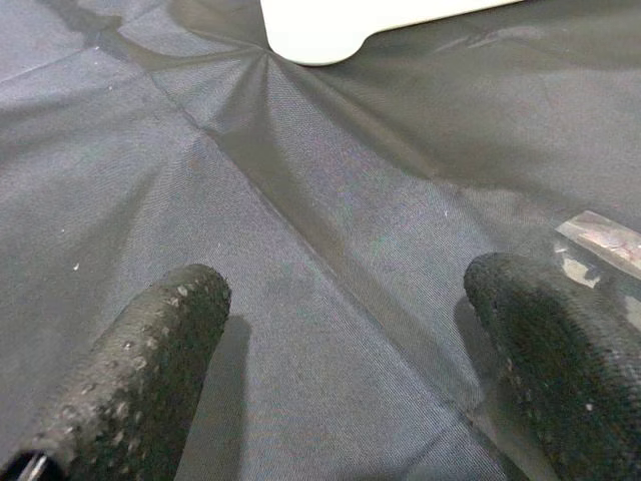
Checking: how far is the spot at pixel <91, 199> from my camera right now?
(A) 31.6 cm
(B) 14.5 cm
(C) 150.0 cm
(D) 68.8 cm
B
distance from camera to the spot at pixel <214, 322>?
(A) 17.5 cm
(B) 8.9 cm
B
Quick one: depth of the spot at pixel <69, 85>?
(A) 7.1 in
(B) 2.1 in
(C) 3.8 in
A
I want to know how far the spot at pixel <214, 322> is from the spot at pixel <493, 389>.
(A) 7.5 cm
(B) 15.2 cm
A
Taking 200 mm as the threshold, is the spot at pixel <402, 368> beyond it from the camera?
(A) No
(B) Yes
A
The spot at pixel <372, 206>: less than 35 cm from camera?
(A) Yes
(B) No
A
